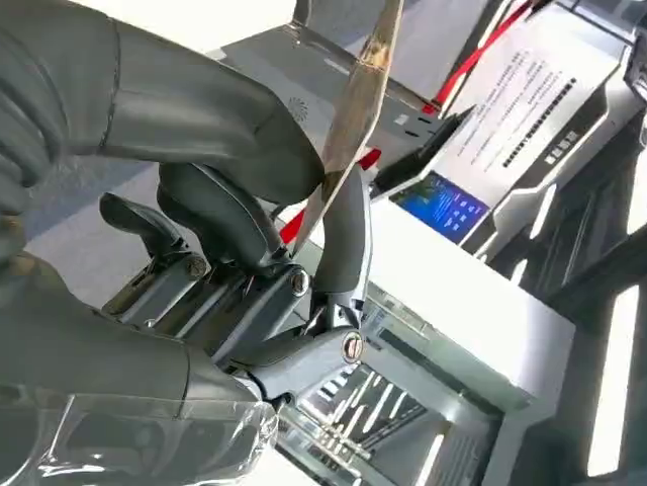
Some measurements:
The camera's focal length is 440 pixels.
Can you tell how far the spot at [97, 268] is from the camera? Give it in metres.
1.99 m.

Give me the depth of the spot at [424, 394]. Give it in metres.
3.56 m.

What's the distance from my viewpoint to the spot at [413, 247]? Give it in metres.
3.50 m.

what is distance of the spot at [642, 467] to the camera
Give it in metres.
2.12 m.

